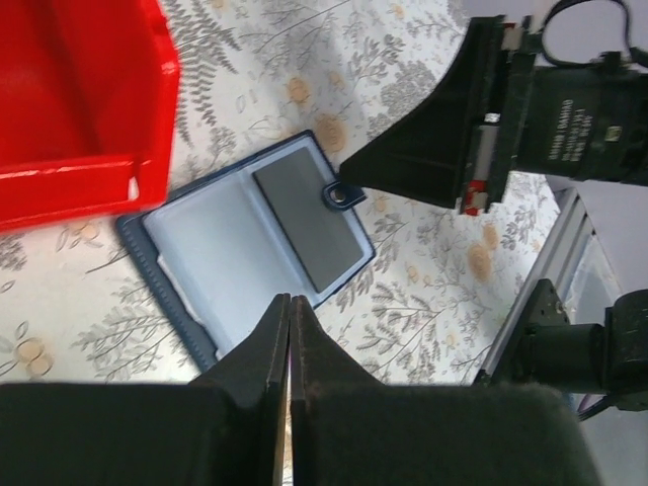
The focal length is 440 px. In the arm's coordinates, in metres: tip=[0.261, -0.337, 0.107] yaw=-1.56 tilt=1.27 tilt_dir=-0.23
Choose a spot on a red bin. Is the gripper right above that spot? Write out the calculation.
Red bin: at (22, 88)
Spot straight below the gripper: (180, 329)
Gap right in the image ≈ -0.088 m
Gap up in the image ≈ 0.103 m
Image right, in the arm's axes = (cos(yaw), sin(yaw)) = (cos(-1.56), sin(-1.56)) = (0.011, -1.000)
Image up, in the arm's axes = (-sin(yaw), cos(yaw)) = (1.000, 0.011)
Move = gap right × image right + gap up × image up = -0.088 × (0.011, -1.000) + 0.103 × (1.000, 0.011) = (0.102, 0.089) m
Target = tip + move = (0.261, -0.337) + (0.102, 0.089) = (0.363, -0.248) m
Length of the move = √(0.102² + 0.089²) = 0.135 m
Lined up (within 0.02 m)? 0.135 ≥ 0.02, so no
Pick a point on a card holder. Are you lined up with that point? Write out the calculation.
Card holder: at (255, 235)
Spot straight below the gripper: (180, 329)
Gap right in the image ≈ 0.038 m
Gap up in the image ≈ 0.057 m
Image right, in the arm's axes = (cos(yaw), sin(yaw)) = (cos(-1.56), sin(-1.56)) = (0.011, -1.000)
Image up, in the arm's axes = (-sin(yaw), cos(yaw)) = (1.000, 0.011)
Move = gap right × image right + gap up × image up = 0.038 × (0.011, -1.000) + 0.057 × (1.000, 0.011) = (0.057, -0.037) m
Target = tip + move = (0.261, -0.337) + (0.057, -0.037) = (0.318, -0.374) m
Length of the move = √(0.057² + (-0.037)²) = 0.068 m
Lined up (within 0.02 m)? 0.068 ≥ 0.02, so no
